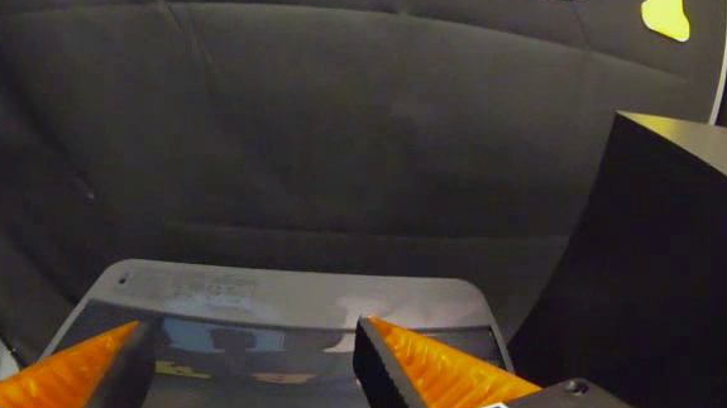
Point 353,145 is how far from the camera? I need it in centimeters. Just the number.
59.3
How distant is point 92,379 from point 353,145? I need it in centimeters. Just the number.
52.8
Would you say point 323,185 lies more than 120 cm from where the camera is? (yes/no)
no
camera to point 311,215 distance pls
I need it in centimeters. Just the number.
64.8
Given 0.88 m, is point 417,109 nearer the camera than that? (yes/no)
yes
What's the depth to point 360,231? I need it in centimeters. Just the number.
67.8
